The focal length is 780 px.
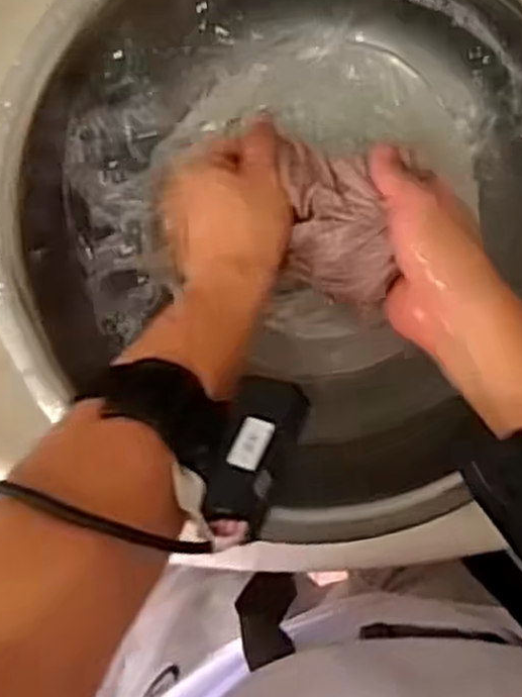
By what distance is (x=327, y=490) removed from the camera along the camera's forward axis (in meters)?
0.52

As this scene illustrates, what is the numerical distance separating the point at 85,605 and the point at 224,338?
0.13 m

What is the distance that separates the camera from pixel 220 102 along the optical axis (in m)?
0.51

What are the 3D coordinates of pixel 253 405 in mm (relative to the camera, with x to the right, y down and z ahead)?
(-1, 23, 390)

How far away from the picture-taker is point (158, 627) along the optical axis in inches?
26.33

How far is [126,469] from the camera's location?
0.37 metres

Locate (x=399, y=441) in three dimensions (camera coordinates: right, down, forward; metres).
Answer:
(0.091, 0.056, 0.521)

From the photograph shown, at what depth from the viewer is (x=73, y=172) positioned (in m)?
0.51

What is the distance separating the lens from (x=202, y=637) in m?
0.64

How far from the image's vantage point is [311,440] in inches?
20.69

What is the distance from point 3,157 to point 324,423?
0.25 m

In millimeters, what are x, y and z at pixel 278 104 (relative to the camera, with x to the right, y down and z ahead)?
(11, -164, 511)

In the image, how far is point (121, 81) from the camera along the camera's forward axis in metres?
0.49

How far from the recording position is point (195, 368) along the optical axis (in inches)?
16.00
